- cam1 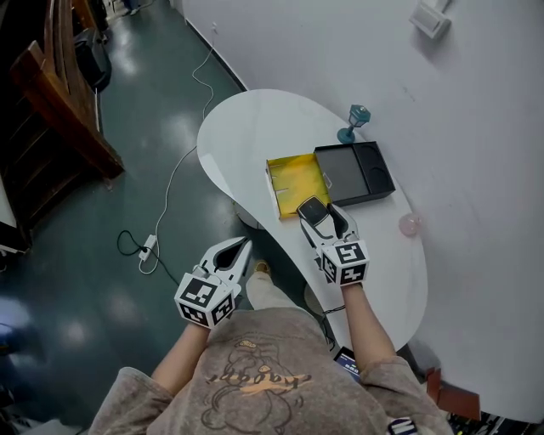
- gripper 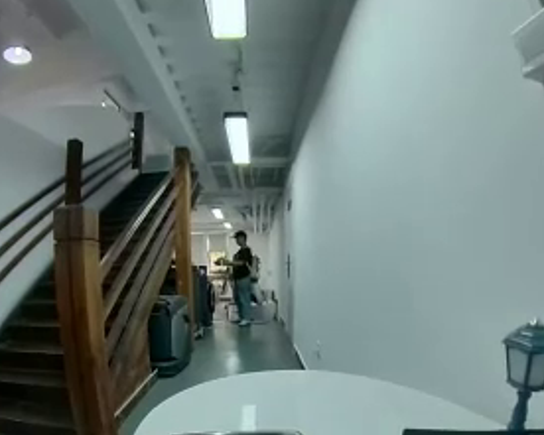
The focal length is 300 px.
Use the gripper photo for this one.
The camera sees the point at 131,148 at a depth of 4.99m.
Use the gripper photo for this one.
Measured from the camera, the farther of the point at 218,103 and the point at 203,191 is the point at 203,191.
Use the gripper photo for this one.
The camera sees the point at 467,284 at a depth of 0.55m.
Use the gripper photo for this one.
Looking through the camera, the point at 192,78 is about 2.52m away.
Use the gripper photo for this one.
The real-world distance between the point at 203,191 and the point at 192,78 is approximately 1.95m.
